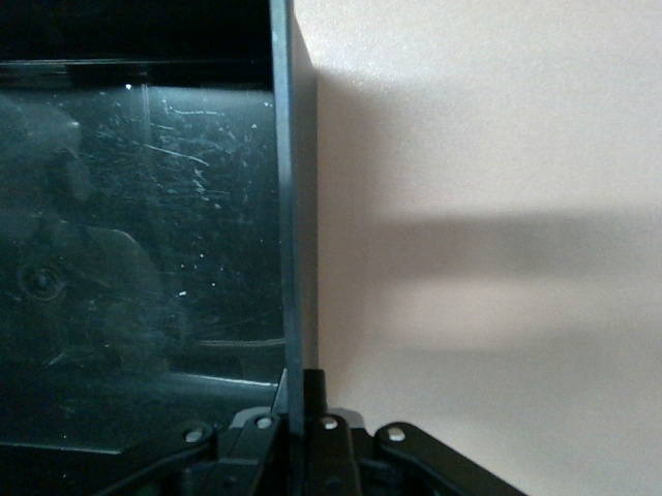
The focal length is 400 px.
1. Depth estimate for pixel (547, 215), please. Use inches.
7.3
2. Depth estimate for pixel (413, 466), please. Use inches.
3.9
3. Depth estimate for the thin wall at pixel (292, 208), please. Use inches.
4.0
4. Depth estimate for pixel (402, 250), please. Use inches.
8.0
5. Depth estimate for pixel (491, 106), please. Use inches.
7.2
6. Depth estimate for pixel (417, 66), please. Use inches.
7.3
